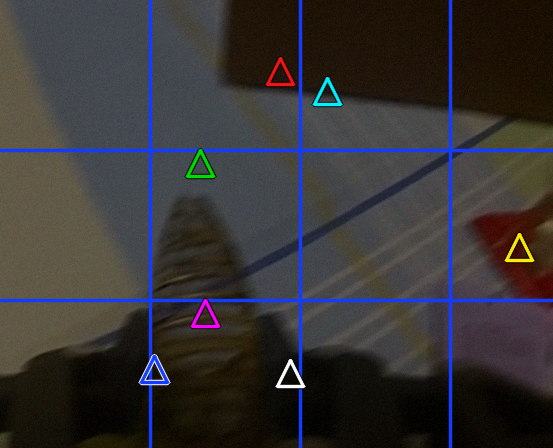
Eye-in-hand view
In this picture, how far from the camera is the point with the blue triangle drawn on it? roughly 12.3 centimetres
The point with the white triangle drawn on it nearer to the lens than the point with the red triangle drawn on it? yep
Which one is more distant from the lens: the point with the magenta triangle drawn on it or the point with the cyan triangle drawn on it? the point with the cyan triangle drawn on it
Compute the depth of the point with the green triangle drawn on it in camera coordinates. roughly 20.6 centimetres
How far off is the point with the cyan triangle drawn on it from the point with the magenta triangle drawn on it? roughly 12.5 centimetres
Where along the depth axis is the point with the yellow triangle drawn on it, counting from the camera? roughly 19.9 centimetres
